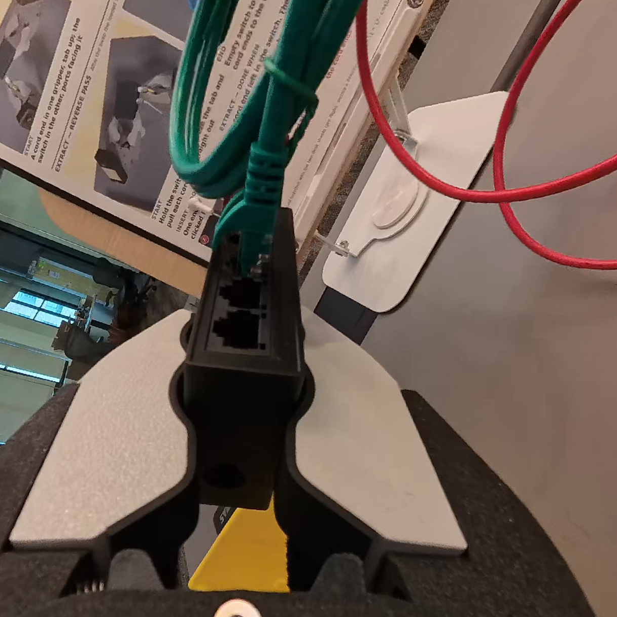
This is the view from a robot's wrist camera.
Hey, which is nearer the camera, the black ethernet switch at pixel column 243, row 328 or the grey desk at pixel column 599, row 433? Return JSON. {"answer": "black ethernet switch"}
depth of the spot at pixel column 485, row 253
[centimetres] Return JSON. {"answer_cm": 37.1}
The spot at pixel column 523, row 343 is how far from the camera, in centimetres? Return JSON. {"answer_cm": 31.5}
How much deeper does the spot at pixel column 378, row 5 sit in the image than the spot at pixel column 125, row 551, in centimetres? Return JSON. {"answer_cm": 28.0}
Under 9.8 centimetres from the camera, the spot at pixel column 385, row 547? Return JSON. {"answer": true}
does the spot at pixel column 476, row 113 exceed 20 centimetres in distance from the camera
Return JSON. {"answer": true}
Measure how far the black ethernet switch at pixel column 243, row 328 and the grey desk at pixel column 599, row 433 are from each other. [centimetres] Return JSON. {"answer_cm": 25.2}
